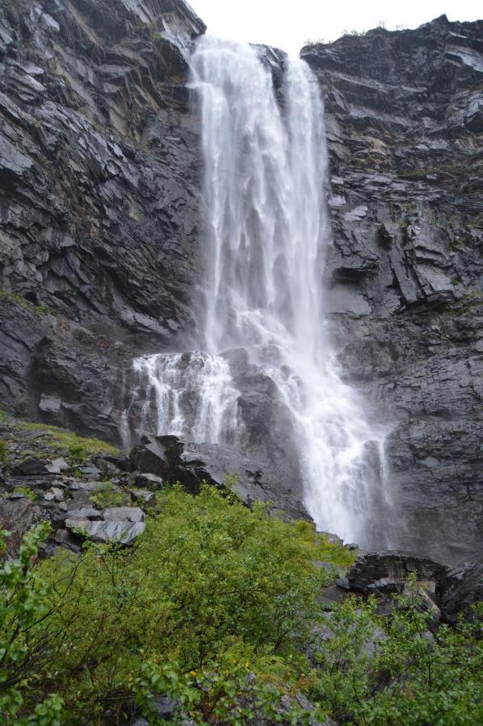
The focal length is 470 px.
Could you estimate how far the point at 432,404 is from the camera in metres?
26.1

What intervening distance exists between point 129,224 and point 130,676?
3334 centimetres

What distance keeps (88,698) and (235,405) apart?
71.6 feet

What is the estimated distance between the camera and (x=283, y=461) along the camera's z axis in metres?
23.3

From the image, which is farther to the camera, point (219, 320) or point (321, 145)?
point (321, 145)

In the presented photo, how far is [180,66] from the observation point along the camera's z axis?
45.1 metres

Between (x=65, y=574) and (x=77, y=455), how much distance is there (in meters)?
11.8

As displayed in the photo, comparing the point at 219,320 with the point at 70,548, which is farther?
the point at 219,320

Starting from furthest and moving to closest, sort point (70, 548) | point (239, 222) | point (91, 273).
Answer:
point (239, 222) → point (91, 273) → point (70, 548)

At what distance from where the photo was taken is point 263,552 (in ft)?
21.0

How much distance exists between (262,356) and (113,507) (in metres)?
21.4

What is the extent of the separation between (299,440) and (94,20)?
41.2 meters

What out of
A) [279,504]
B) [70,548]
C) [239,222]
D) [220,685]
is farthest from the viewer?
[239,222]

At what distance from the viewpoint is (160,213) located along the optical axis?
35.8 metres

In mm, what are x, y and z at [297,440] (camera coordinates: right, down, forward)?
(2928, 4065, 24531)

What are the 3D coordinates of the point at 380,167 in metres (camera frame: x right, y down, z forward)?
(13.37, -18.91, 45.41)

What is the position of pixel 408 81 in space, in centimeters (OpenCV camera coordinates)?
(1818, -3069, 5128)

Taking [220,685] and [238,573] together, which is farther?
[238,573]

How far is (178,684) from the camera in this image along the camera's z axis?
2.84 meters

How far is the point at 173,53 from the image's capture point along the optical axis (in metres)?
44.4

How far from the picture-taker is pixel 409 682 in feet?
14.9

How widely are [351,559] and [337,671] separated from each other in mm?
9647

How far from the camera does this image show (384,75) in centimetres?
5219
